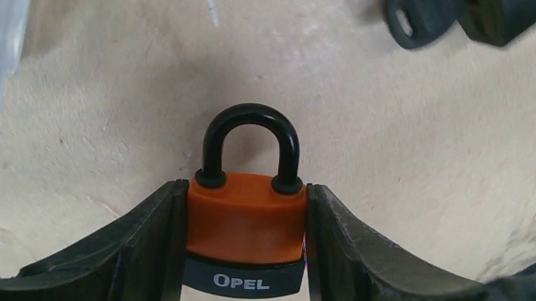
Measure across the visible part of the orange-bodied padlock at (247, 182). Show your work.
Actual size ≈ 6.8 cm
Edge pixels: (242, 298), (252, 103)
Size in the image = √((252 − 242)² + (298 − 103)²) = 195 px
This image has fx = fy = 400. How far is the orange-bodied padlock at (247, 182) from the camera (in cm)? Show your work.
Depth = focal length × actual size ÷ size in the image = 400 × 6.8 ÷ 195 = 13.9 cm
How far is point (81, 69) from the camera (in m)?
0.134
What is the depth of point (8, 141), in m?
0.139
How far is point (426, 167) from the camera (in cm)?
20.0
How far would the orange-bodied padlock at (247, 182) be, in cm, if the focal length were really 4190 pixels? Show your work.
Depth = focal length × actual size ÷ size in the image = 4190 × 6.8 ÷ 195 = 146.1 cm
